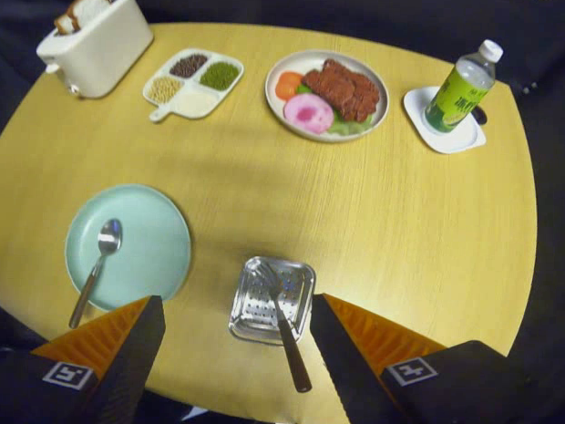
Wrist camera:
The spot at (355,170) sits 411 millimetres from the camera.
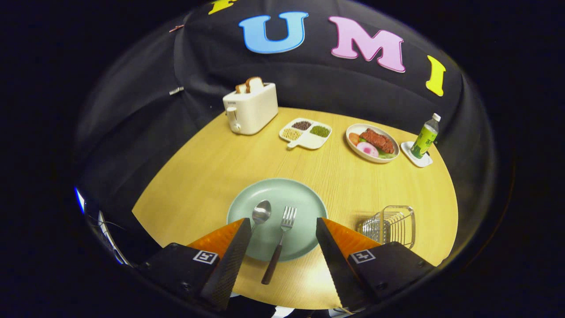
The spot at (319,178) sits 348 millimetres from the camera.
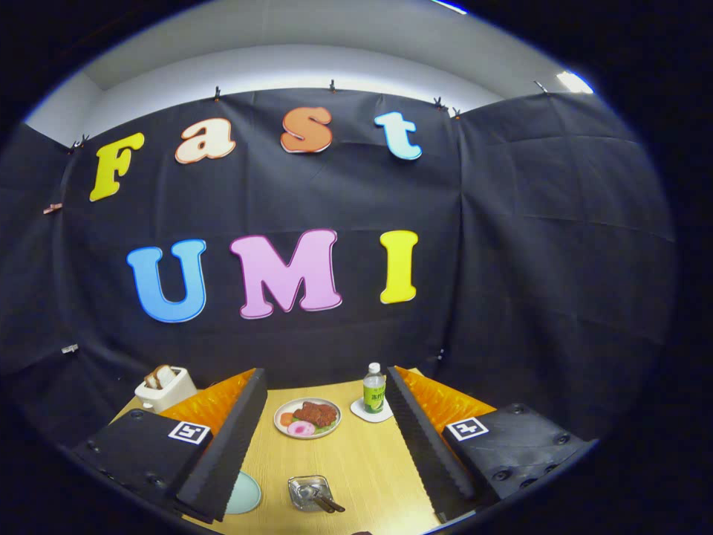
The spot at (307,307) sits 785 millimetres from the camera.
